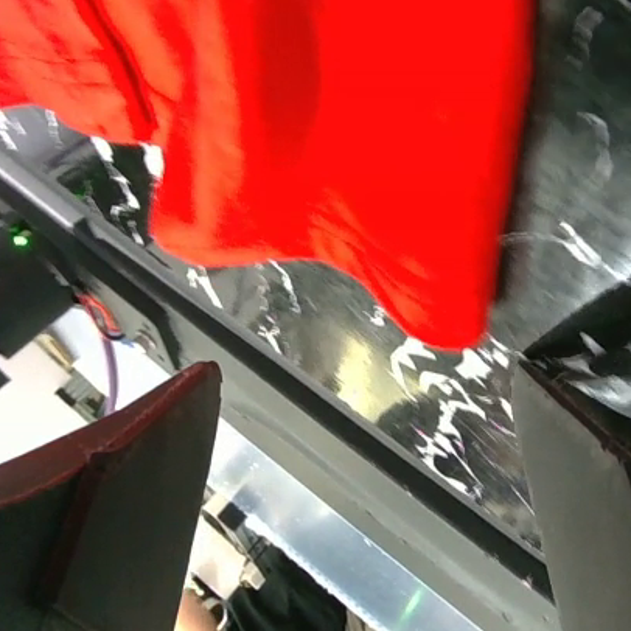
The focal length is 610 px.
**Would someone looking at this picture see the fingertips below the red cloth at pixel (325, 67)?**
Yes.

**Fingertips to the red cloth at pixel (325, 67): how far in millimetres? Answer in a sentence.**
It's 73mm.

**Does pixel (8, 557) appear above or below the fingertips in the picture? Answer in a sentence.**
In the picture, pixel (8, 557) is below the fingertips.

